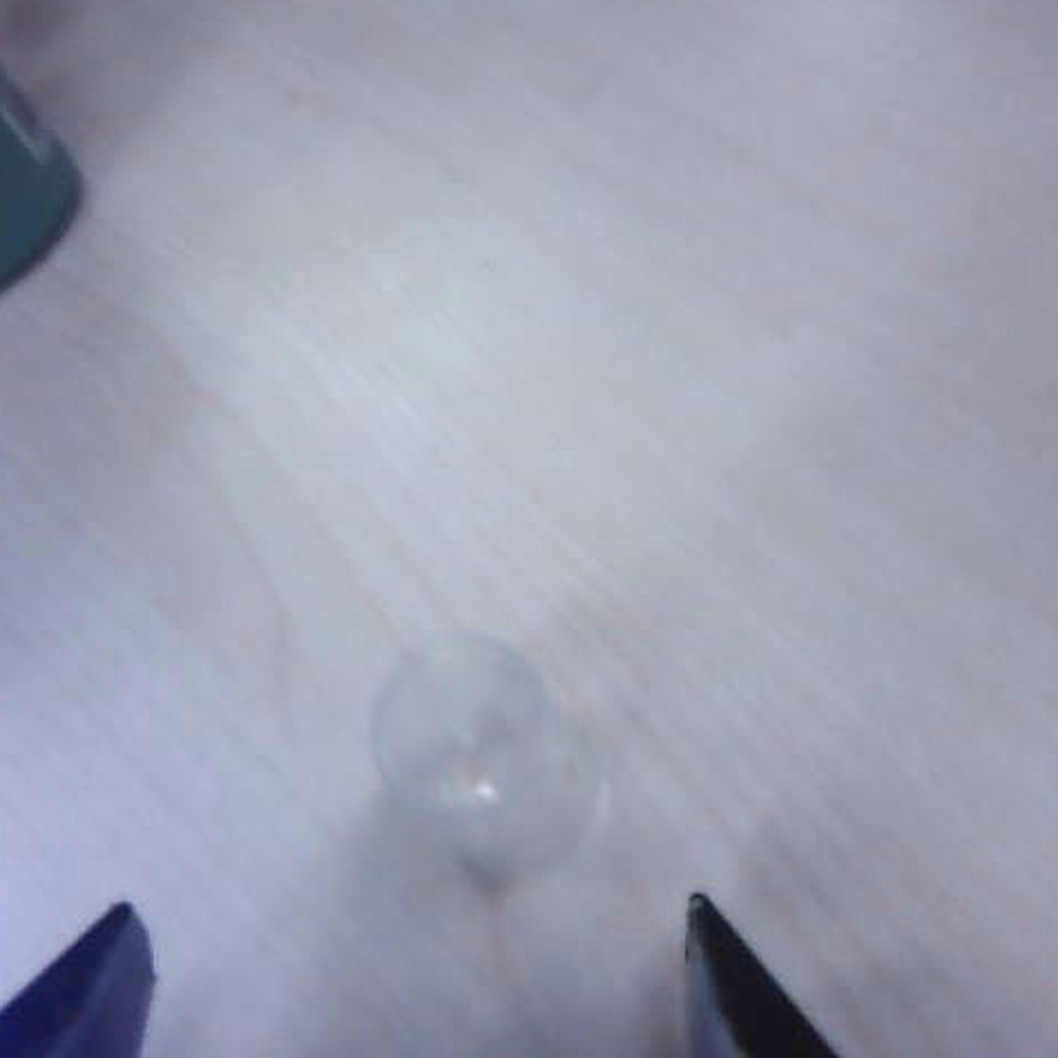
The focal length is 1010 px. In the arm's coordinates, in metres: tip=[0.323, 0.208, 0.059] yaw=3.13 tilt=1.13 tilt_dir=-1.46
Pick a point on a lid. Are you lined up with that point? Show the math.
Lid: pixel (485, 753)
Where the gripper would land if it went straight down: (504, 967)
Error right in the image ≈ -0.003 m
Error up in the image ≈ 0.026 m
Image right, in the arm's axes = (cos(yaw), sin(yaw)) = (cos(3.13), sin(3.13)) = (-1.000, 0.012)
Image up, in the arm's axes = (-sin(yaw), cos(yaw)) = (-0.012, -1.000)
Move = error right × image right + error up × image up = -0.003 × (-1.000, 0.012) + 0.026 × (-0.012, -1.000) = (0.003, -0.026) m
Target = tip + move = (0.323, 0.208) + (0.003, -0.026) = (0.326, 0.182) m
Distance to move = √(0.003² + (-0.026)²) = 0.026 m
Lined up (within 0.02 m)? 0.026 ≥ 0.02, so no
